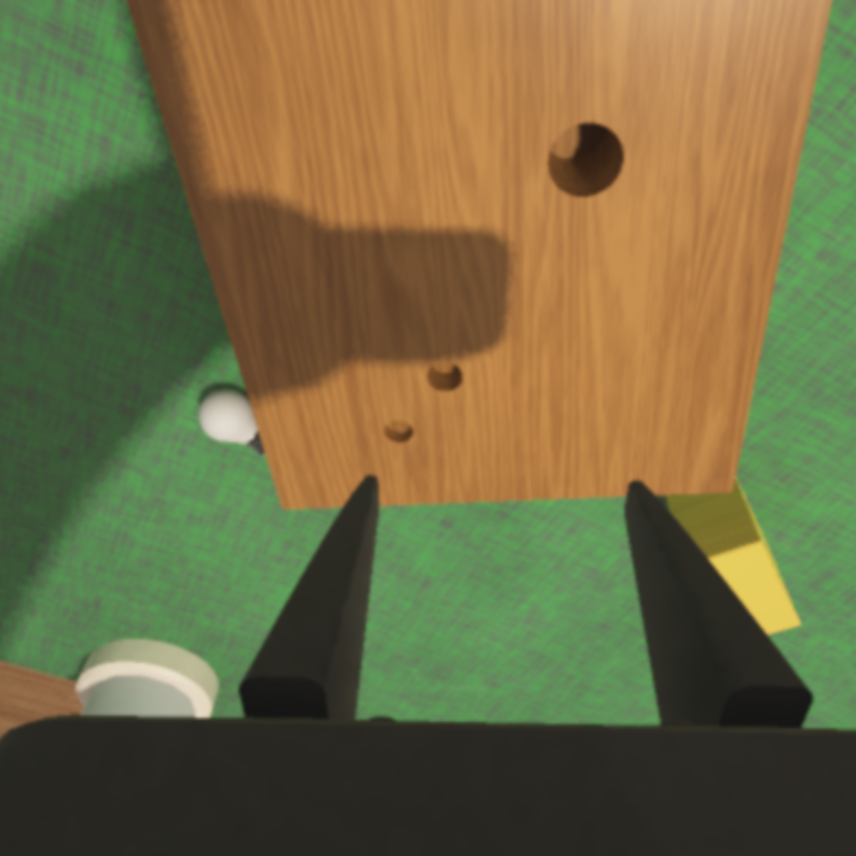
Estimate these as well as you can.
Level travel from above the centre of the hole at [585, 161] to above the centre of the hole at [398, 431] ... 12.9 cm
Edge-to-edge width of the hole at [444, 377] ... 1.4 cm
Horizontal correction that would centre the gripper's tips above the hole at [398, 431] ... 9.5 cm
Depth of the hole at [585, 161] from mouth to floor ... 3.6 cm
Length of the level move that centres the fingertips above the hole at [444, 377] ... 6.3 cm
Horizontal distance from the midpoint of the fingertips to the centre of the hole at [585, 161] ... 3.7 cm
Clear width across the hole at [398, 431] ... 1.2 cm
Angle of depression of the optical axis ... 50 degrees
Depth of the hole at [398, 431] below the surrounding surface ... 0.7 cm
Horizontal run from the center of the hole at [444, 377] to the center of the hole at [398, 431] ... 3.3 cm
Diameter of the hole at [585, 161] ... 2.4 cm
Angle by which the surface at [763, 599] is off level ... 0 degrees
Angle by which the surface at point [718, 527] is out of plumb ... 0 degrees
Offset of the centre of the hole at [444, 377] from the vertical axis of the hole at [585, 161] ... 9.5 cm
